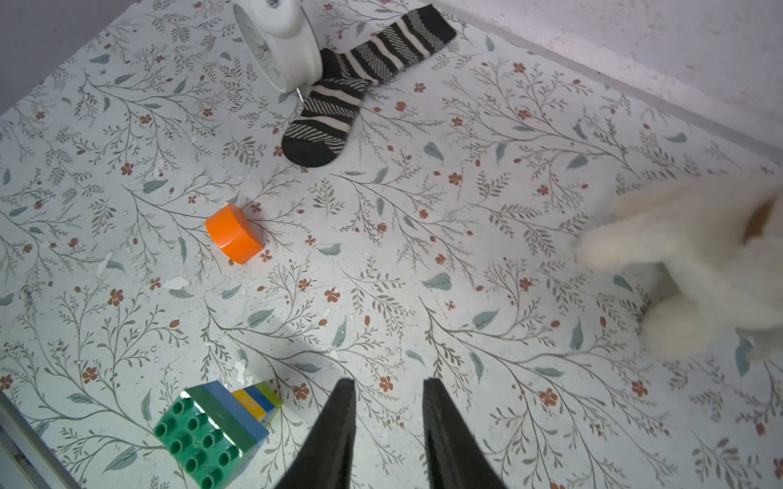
- distance left right from fingers to the orange half-round lego at 235,238?
- left 17.3 centimetres
- tcp to the orange half-round lego at 235,238 along the approach axis, how far
- 20.9 centimetres
